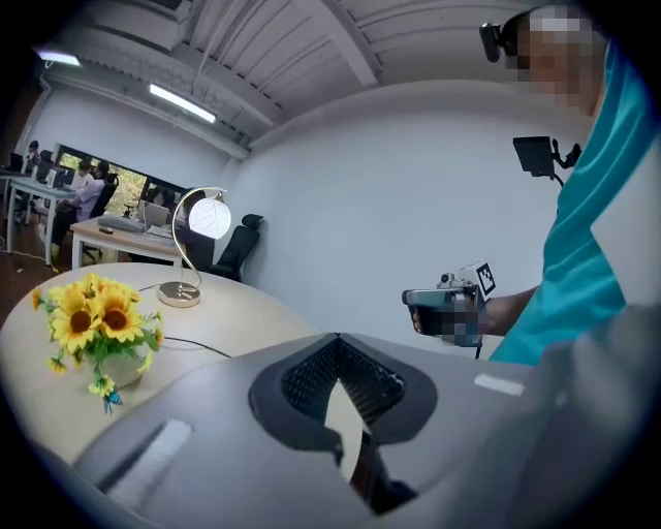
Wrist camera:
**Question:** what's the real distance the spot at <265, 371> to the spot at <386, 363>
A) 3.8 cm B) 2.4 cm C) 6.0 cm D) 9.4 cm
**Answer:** C

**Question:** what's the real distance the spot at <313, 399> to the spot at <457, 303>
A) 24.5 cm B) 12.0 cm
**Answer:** A

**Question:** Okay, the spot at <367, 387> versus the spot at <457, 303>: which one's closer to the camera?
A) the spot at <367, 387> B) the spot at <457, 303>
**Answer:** A

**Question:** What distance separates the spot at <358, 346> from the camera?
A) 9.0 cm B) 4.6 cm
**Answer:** A

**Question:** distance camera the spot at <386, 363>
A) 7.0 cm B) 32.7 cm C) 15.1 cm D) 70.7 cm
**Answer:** A

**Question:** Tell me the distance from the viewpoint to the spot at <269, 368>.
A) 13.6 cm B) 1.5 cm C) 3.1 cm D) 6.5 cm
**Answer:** D

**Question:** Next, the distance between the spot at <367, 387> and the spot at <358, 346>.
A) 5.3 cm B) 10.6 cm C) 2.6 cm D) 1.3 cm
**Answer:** C

